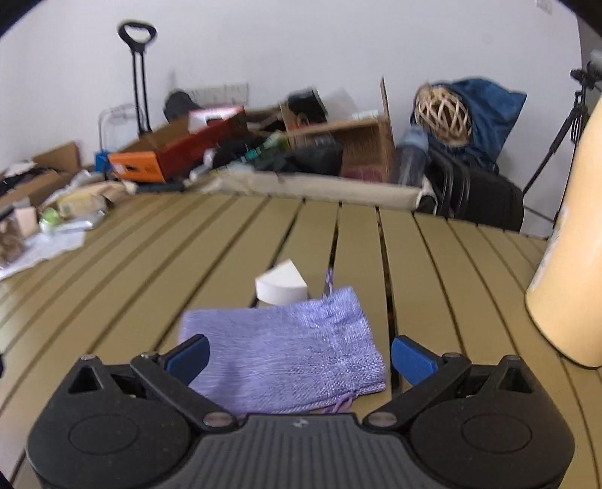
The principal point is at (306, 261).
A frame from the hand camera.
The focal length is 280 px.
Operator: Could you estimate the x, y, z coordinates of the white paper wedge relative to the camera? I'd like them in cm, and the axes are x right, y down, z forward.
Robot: (-1.8, 1.4, 22.6)
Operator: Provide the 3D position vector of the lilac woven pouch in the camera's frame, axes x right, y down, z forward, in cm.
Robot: (-0.9, 5.5, 18.7)
